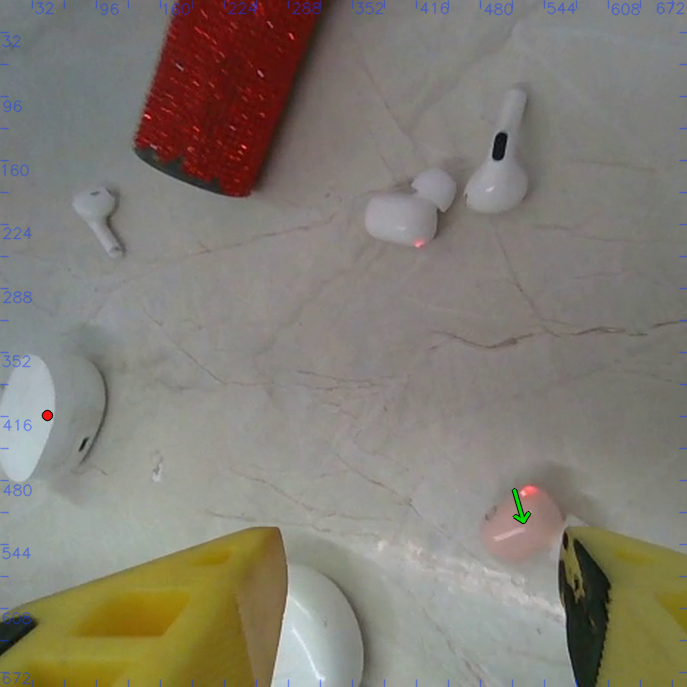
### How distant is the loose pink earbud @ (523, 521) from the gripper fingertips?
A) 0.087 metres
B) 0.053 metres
B

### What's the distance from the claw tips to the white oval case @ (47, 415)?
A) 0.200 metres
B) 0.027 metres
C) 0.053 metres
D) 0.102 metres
A

